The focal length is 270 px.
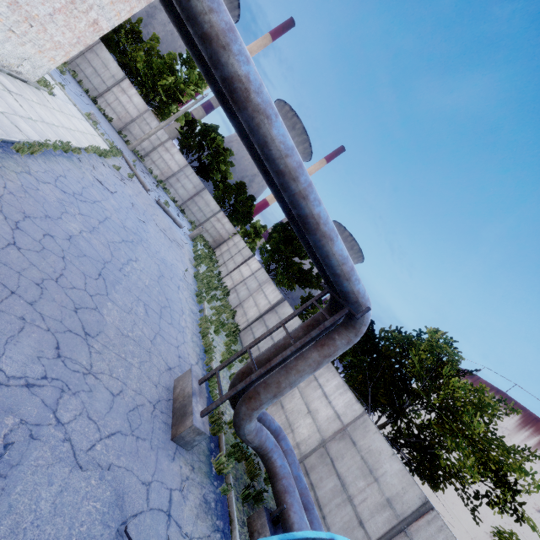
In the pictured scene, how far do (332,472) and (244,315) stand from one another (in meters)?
10.9

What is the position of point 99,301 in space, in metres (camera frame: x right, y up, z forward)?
(-4.17, -0.77, 6.59)

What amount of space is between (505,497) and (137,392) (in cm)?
1282

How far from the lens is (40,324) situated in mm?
4695

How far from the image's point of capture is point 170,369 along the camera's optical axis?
7.53 m

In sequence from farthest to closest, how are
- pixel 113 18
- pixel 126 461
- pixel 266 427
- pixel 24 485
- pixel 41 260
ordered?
pixel 113 18 > pixel 266 427 > pixel 41 260 > pixel 126 461 > pixel 24 485

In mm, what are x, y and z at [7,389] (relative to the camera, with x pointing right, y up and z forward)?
(-3514, -1596, 3609)

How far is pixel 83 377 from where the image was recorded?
4.79 m

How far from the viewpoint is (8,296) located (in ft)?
14.7

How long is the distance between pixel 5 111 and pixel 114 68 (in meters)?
20.8

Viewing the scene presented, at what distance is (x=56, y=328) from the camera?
496 cm

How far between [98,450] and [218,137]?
3401 cm

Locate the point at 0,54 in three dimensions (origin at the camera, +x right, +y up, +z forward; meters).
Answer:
(-9.70, 7.75, 9.71)

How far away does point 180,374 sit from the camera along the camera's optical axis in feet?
25.6

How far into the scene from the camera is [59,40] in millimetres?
10984

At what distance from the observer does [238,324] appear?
59.0ft

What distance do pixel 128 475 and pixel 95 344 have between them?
8.25 feet

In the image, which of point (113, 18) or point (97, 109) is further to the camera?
point (97, 109)

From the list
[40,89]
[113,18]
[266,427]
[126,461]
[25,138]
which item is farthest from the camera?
[40,89]

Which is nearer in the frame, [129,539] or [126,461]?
[129,539]

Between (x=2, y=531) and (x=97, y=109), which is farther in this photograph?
(x=97, y=109)

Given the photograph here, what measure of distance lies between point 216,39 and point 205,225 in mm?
28587

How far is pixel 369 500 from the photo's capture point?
7.71 metres
